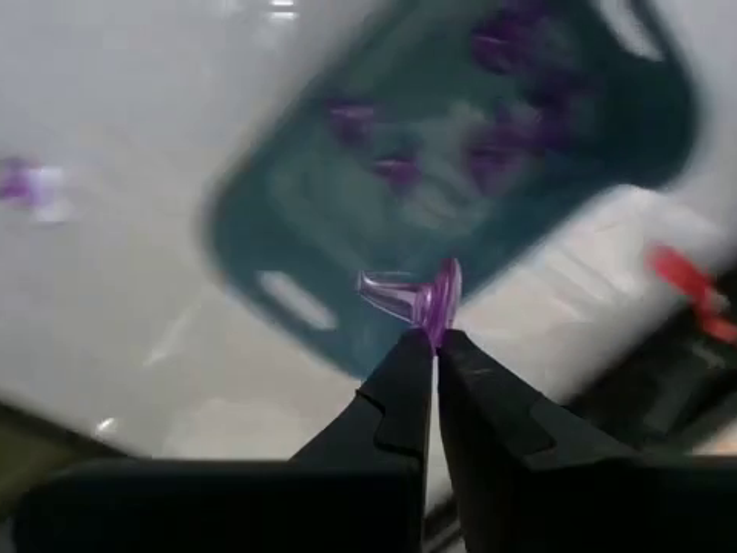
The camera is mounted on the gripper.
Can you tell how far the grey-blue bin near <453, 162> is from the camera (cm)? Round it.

In camera coordinates, the grey-blue bin near <453, 162> has a depth of 21 cm.

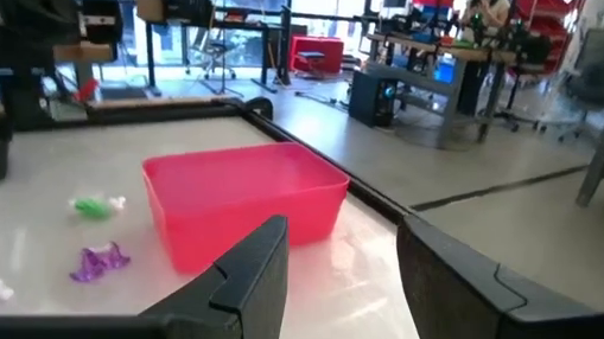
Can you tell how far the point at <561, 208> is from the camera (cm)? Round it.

In camera coordinates, the point at <561, 208> has a depth of 231 cm.

